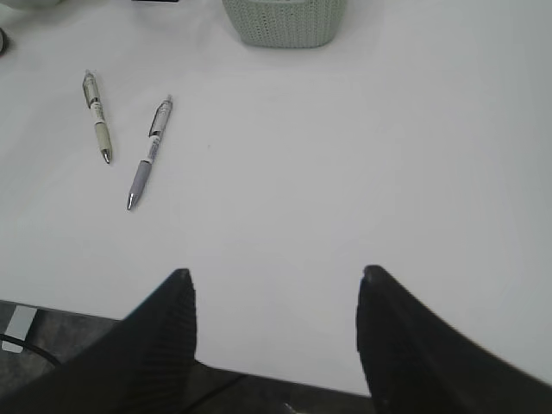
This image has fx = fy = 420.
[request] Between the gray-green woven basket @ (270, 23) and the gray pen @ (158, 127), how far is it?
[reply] 17.2cm.
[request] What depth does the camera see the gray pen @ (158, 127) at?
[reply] 47.2cm.
